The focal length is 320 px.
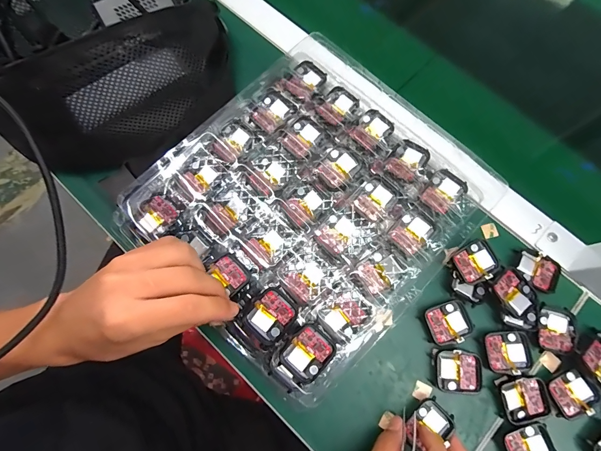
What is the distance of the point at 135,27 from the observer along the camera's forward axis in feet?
0.95

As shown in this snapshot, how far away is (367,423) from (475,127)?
1.421ft

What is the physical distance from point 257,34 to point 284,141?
0.17 m

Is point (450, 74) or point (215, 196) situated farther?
point (450, 74)

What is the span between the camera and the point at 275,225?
0.31 m

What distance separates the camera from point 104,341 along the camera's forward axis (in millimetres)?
209

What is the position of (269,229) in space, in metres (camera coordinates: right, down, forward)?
(-0.030, 0.004, 0.306)

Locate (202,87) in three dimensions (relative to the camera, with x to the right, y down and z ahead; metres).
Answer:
(-0.107, -0.150, 0.343)

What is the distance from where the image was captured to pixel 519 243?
33.3cm

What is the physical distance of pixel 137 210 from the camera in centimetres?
31.6

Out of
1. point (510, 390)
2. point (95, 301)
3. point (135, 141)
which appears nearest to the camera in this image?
point (95, 301)

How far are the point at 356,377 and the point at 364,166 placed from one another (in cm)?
20.8

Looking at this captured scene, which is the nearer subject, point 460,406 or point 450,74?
point 460,406

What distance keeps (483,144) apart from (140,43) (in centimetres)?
47.7

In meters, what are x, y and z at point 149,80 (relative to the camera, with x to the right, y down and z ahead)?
(-0.152, -0.146, 0.318)

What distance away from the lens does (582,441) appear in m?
0.29

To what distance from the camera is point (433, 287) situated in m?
0.32

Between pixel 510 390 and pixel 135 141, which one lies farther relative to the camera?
pixel 135 141

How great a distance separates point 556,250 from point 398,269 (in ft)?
0.60

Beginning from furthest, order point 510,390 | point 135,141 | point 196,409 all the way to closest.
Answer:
point 196,409 > point 135,141 > point 510,390

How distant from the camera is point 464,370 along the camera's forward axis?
0.30 metres

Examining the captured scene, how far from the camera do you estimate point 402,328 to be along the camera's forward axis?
0.32 metres

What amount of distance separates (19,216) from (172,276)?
1.20m
